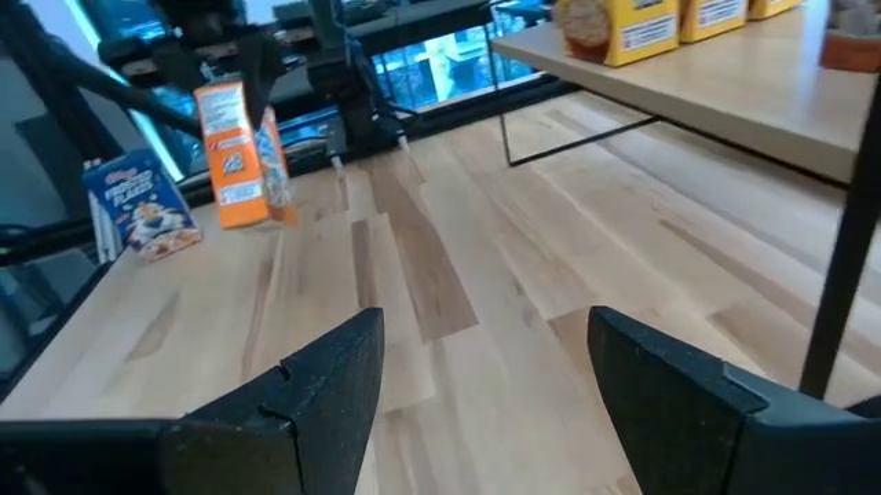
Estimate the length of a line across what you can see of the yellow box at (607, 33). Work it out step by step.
True size ≈ 7.6 cm
Opposite edges: (563, 33), (676, 33)
Size in pixels = 676 − 563 = 113 px
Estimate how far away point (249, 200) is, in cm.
34.7
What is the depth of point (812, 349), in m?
0.18
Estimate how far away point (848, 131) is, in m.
0.15
